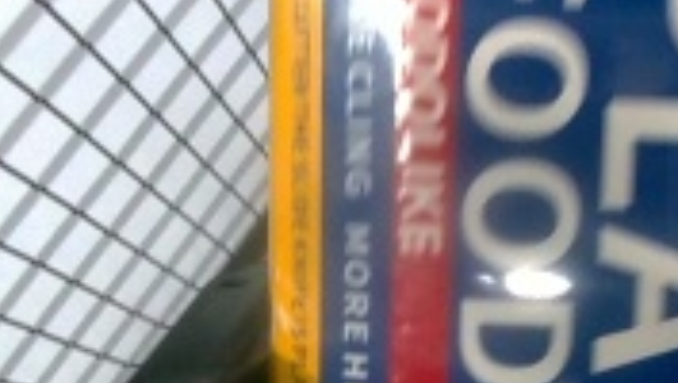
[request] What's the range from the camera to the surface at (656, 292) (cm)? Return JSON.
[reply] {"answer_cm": 6.0}
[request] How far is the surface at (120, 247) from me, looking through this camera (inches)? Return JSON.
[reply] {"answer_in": 9.7}
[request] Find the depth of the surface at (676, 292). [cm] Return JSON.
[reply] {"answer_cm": 6.0}
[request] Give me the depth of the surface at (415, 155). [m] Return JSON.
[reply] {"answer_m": 0.063}
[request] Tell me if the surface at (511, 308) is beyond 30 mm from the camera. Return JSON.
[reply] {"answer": true}
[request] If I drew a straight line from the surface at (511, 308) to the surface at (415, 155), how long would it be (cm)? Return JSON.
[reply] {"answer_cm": 1.4}
